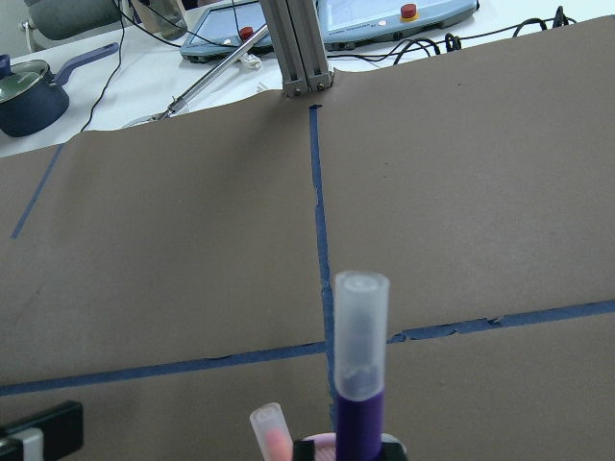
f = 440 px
The scene depth at pixel (129,226) is 0.526 m.
Of pixel (344,111) and pixel (478,253), the one farther from the camera is pixel (344,111).
Pixel (487,62) is at a depth of 0.563 m.
The camera is separated from pixel (583,269) by 0.357 m.
